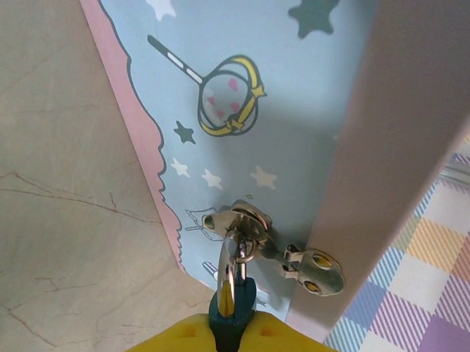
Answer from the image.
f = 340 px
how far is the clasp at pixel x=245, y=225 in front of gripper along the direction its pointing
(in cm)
about 0.8 centimeters
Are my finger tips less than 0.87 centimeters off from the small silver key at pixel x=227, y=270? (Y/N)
N
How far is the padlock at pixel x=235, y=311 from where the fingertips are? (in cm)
about 1.3 centimeters
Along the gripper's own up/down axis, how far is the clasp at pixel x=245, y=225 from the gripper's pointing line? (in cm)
3.0 centimeters up
